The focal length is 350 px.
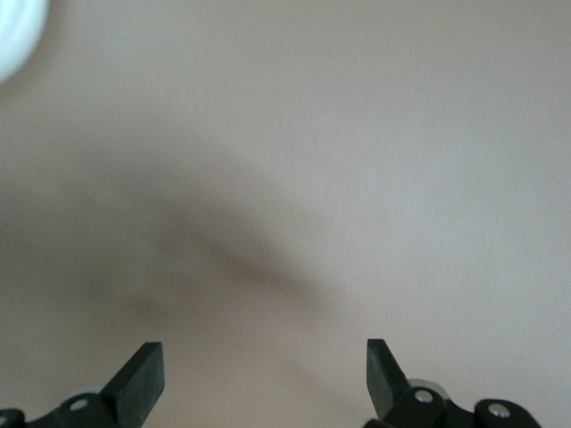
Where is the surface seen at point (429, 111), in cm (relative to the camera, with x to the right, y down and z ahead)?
(9.8, -7.3, 23.8)

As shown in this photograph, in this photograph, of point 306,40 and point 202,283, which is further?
point 202,283

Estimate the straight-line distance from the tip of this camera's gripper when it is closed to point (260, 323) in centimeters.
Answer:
9.5

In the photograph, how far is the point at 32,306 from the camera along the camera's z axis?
0.858ft

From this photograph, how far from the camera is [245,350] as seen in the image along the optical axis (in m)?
0.260

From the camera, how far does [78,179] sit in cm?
25.0

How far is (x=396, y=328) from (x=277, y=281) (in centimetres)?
9.5

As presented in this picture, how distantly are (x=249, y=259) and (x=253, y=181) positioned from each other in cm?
5.7

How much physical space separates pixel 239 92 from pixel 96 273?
170 mm

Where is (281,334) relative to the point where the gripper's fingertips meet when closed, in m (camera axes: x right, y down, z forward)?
(0.005, 0.025, 0.094)

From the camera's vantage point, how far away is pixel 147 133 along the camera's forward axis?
0.803ft

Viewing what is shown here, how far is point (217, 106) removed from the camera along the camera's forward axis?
241 millimetres

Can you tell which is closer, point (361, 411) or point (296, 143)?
point (296, 143)

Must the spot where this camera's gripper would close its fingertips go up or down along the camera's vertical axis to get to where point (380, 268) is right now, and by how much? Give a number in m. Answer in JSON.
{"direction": "up", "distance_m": 0.025}

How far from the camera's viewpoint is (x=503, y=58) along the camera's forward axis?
23.2 centimetres

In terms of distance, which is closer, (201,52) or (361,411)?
(201,52)

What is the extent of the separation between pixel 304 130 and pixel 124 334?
0.669 feet

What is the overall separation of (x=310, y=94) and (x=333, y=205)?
3.11 inches

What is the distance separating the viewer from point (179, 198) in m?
0.249

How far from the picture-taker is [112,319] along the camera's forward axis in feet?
0.855

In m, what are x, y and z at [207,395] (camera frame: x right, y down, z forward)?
(-0.062, 0.137, 0.265)

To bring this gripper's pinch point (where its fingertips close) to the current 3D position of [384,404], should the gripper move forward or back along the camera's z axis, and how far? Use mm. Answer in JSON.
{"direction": "back", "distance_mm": 44}

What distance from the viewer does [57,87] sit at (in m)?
0.243

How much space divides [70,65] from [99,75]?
0.021 meters

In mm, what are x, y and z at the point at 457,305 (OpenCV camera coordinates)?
(124, 64, 251)
